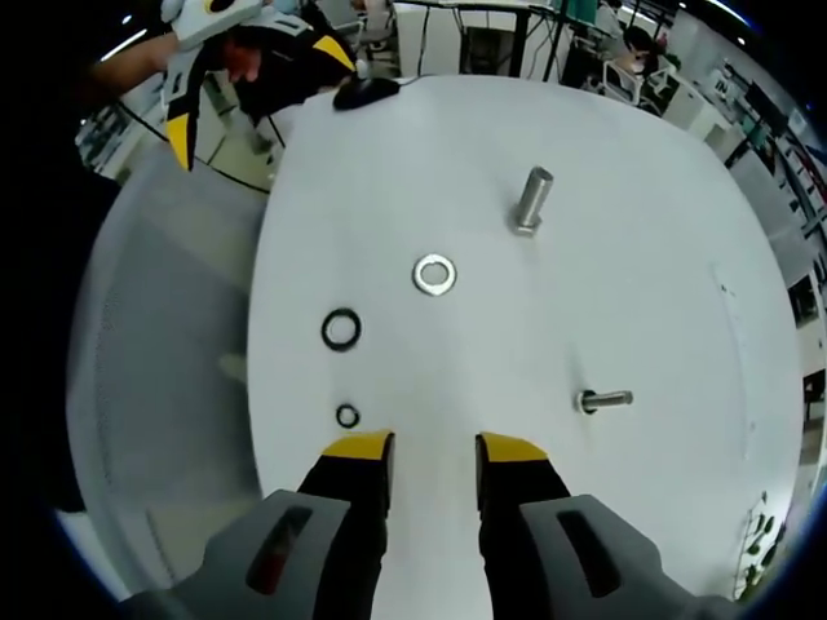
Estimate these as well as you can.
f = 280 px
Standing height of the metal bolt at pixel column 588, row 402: 6 centimeters
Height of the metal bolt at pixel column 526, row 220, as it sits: 7 centimeters
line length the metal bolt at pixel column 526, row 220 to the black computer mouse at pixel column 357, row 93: 32 centimeters
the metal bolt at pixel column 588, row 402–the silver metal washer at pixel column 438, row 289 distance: 14 centimeters
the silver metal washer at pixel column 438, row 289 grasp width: 3 centimeters
